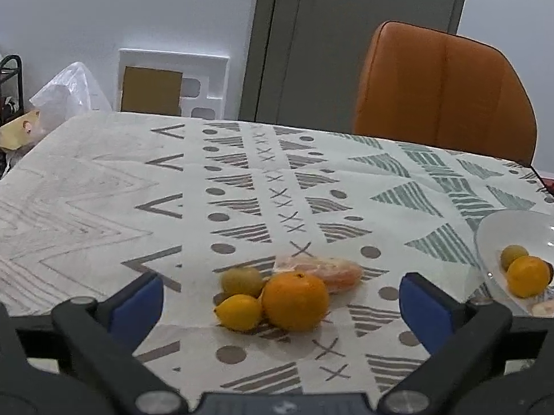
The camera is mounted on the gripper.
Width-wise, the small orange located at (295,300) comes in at 0.042m.
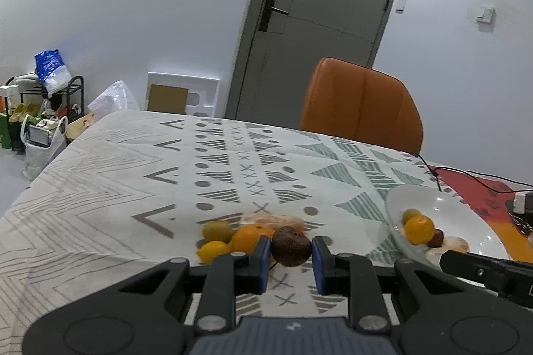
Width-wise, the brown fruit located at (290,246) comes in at 0.023m.
